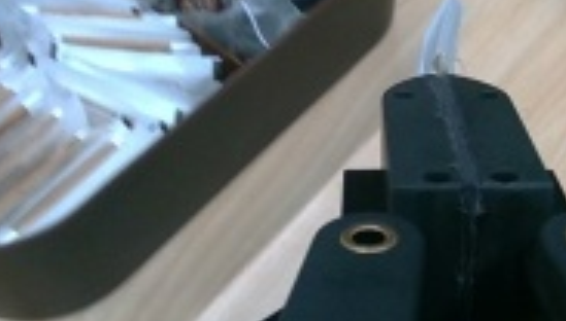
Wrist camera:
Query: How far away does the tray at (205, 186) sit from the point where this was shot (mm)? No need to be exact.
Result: 288 millimeters
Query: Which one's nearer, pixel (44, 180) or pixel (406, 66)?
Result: pixel (44, 180)
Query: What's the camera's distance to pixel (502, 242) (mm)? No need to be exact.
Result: 87 millimeters
